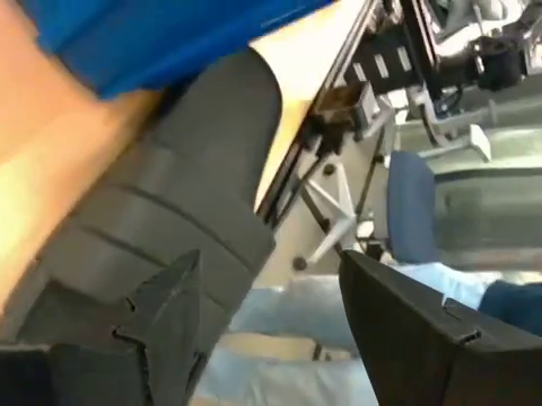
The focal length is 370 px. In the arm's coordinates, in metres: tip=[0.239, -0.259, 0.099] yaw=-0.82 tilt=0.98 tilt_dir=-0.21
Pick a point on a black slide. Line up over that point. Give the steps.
Black slide: at (166, 209)
Going straight down, the gripper lands at: (138, 266)
Error right in the image ≈ 0.012 m
Error up in the image ≈ 0.026 m
Image right, in the arm's axes = (cos(yaw), sin(yaw)) = (cos(-0.82), sin(-0.82)) = (0.682, -0.731)
Image up, in the arm's axes = (-sin(yaw), cos(yaw)) = (0.731, 0.682)
Move = error right × image right + error up × image up = 0.012 × (0.682, -0.731) + 0.026 × (0.731, 0.682) = (0.027, 0.009) m
Goal = tip + move = (0.239, -0.259) + (0.027, 0.009) = (0.266, -0.250) m
Length of the move = √(0.027² + 0.009²) = 0.028 m
Lined up before moving (within 0.02 m)? 0.028 ≥ 0.02, so no
